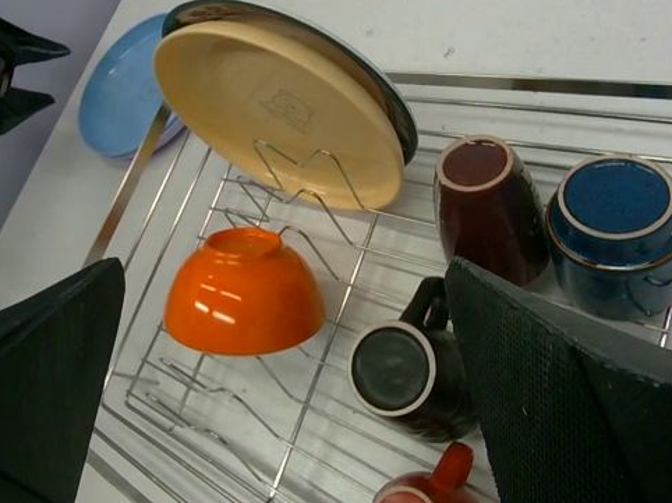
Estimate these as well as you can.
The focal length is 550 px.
Splitting the photo down the middle, which half would be safe to throw away if the part of the dish rack located at x=161, y=374 is needed, right or left? Answer: right
The dish rack located at x=161, y=374 would fall on which page of a book spread, left or right, if the image is printed as-is? Answer: left
